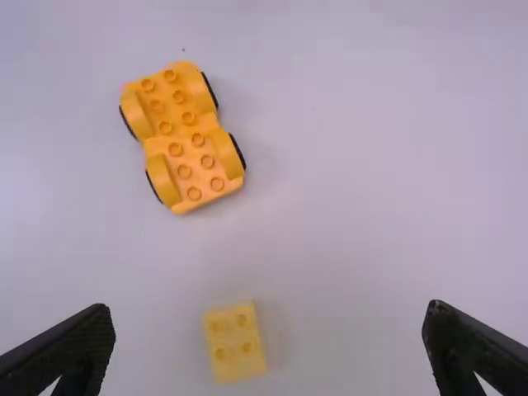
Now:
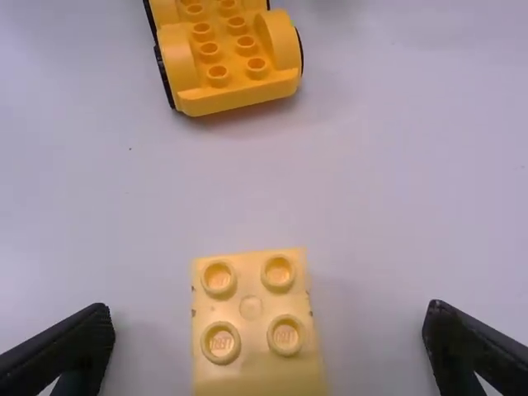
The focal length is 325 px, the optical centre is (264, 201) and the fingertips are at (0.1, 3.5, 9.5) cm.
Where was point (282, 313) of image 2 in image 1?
[245, 339]
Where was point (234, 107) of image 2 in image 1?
[206, 204]
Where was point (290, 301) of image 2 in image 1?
[248, 333]
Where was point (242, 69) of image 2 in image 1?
[207, 186]
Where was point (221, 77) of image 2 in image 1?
[196, 197]
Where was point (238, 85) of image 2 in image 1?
[206, 197]
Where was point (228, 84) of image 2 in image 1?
[201, 198]
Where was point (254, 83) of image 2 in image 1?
[217, 194]
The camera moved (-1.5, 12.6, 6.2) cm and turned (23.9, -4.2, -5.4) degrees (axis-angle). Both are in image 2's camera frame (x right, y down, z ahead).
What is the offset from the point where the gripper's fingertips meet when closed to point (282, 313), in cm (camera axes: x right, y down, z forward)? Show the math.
Match in image 1: (245, 339)
Lens distortion: small
Corrected for the turn = (245, 339) rotated by (-23.9, 4.2, 5.4) degrees = (242, 545)
Parallax in y = 545 - 313 = 232 px
Pixels from centre = 545 - 201 = 344 px
Depth = (focal length * move down - pixels from centre * move ahead) / parallax = (325 * 12.6 - 344 * 6.2) / 232 = (4095 - 2132.8) / 232 = 1962.2 / 232 = 8.5 cm
Right of the camera = (x - centre x) * depth / focal length = (282 - 264) * 8.5 / 325 = 0.5 cm
Down from the camera = (y - centre y) * depth / focal length = (313 - 201) * 8.5 / 325 = 2.9 cm
From the fingertips = (right, down, depth) - fingertips = (0.5, 2.9, 8.5) - (0.1, 3.5, 9.5) = (0.4, -0.6, -1.0) cm
Is that point where the fingertips would close? yes
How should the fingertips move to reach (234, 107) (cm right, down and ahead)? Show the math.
Match in image 1: (206, 204)
Lens distortion: small
Corrected for the turn = (206, 204) rotated by (-23.9, 4.2, 5.4) degrees = (220, 343)
Parallax in y = 343 - 107 = 236 px
Pixels from centre = 343 - 201 = 142 px
Depth = (focal length * move down - pixels from centre * move ahead) / parallax = (325 * 12.6 - 142 * 6.2) / 236 = (4095 - 880.4) / 236 = 3214.6 / 236 = 13.6 cm
Right of the camera = (x - centre x) * depth / focal length = (234 - 264) * 13.6 / 325 = -1.3 cm
Down from the camera = (y - centre y) * depth / focal length = (107 - 201) * 13.6 / 325 = -3.9 cm
From the fingertips = (right, down, depth) - fingertips = (-1.3, -3.9, 13.6) - (0.1, 3.5, 9.5) = (-1.4, -7.4, 4.1) cm
Is that point where the fingertips would close? no
